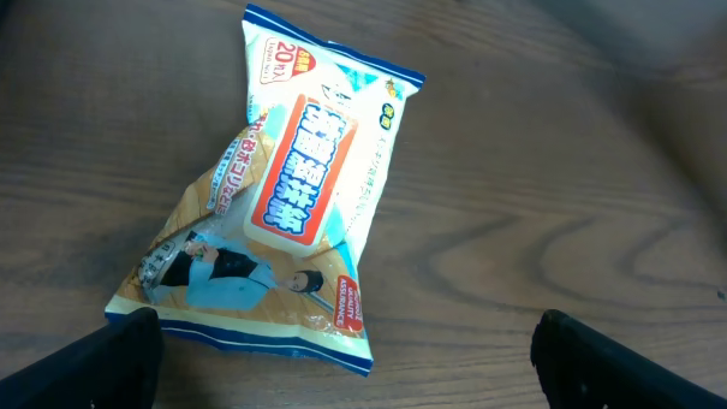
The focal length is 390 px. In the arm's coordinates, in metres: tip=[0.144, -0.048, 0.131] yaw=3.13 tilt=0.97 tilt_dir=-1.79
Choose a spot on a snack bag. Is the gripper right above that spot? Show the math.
Snack bag: pixel (295, 205)
Where the gripper would land: (269, 366)
Offset right in the image ≈ 0.002 m
Offset up in the image ≈ 0.084 m
Image right, in the arm's axes = (cos(yaw), sin(yaw)) = (cos(3.13), sin(3.13)) = (-1.000, 0.012)
Image up, in the arm's axes = (-sin(yaw), cos(yaw)) = (-0.012, -1.000)
Move = offset right · image right + offset up · image up = 0.002 · (-1.000, 0.012) + 0.084 · (-0.012, -1.000) = (-0.003, -0.084) m
New position = tip + move = (0.144, -0.048) + (-0.003, -0.084) = (0.141, -0.132) m
Distance to move = √((-0.003)² + (-0.084)²) = 0.084 m
Lined up (within 0.02 m)? 0.084 ≥ 0.02, so no
